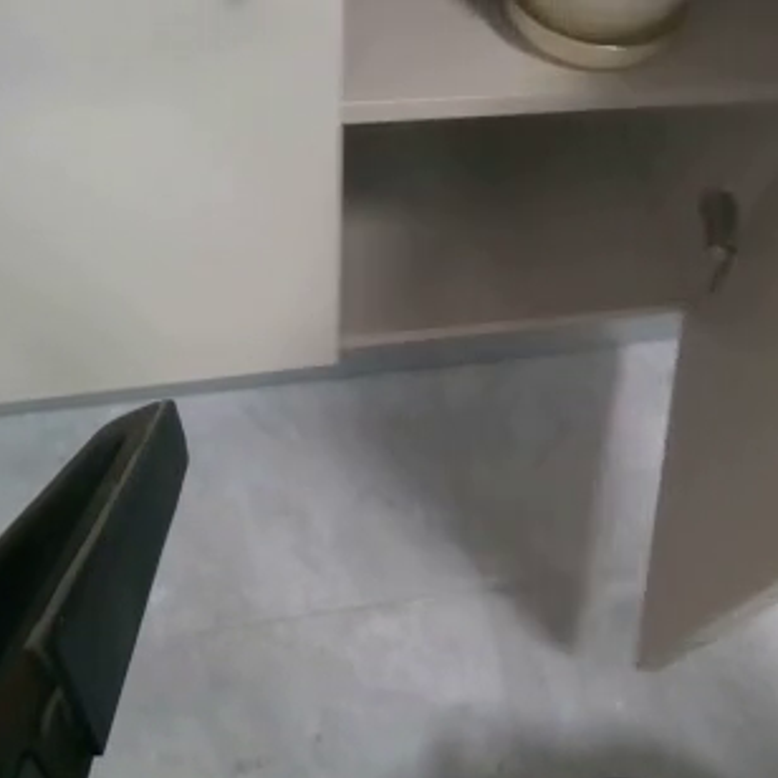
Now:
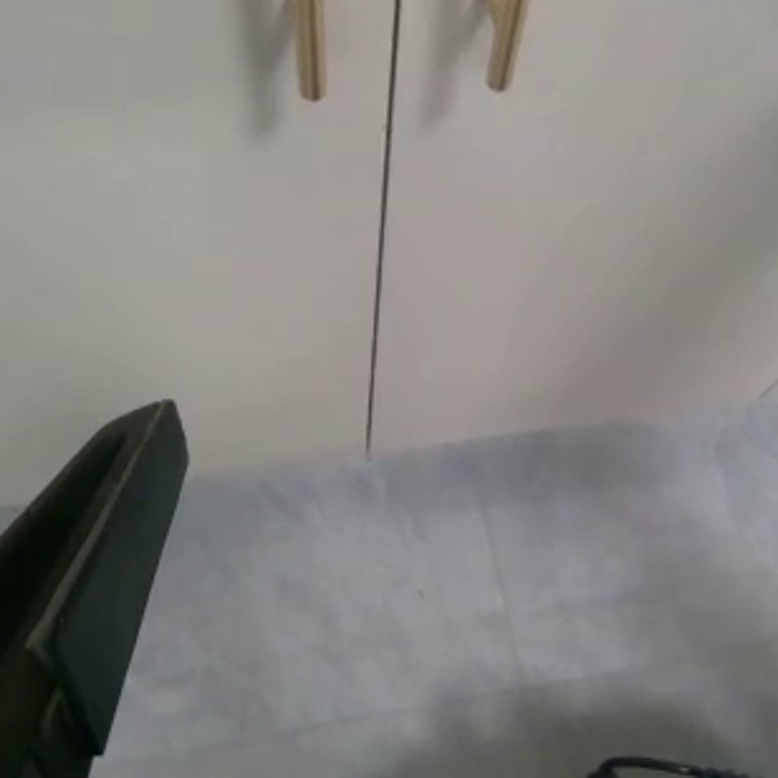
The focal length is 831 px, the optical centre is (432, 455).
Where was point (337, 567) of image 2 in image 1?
[312, 478]
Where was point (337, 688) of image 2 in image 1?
[312, 584]
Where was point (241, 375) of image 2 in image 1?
[217, 264]
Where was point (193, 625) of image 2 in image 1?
[177, 528]
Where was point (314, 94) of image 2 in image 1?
out of view
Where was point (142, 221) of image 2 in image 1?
[127, 87]
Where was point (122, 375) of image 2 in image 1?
[111, 257]
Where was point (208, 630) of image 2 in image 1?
[191, 533]
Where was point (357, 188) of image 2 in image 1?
[312, 63]
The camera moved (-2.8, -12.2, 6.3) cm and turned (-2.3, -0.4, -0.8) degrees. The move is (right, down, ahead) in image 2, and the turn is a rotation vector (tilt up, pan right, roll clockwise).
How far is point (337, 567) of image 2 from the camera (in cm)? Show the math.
Same point in image 1: (312, 478)
Lens distortion: small
Without the rotation = (312, 478) rotated by (2.3, 0.4, 0.8) degrees = (318, 443)
Parallax in y = 443 - 567 = -124 px
Pixels from centre = 443 - 455 = -12 px
Depth = (focal length · move down - pixels from centre · move ahead) / parallax = (831 · (-12.2) - (-12) · 6.3) / (-124) = (-10138.2 - (-75.6)) / (-124) = -10062.6 / (-124) = 81.2 cm
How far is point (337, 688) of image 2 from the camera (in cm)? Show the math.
Same point in image 1: (312, 584)
Lens distortion: small
Without the rotation = (312, 584) rotated by (2.3, 0.4, 0.8) degrees = (317, 548)
Parallax in y = 548 - 688 = -140 px
Pixels from centre = 548 - 455 = 93 px
Depth = (focal length · move down - pixels from centre · move ahead) / parallax = (831 · (-12.2) - 93 · 6.3) / (-140) = (-10138.2 - 585.9) / (-140) = -10724.1 / (-140) = 76.6 cm
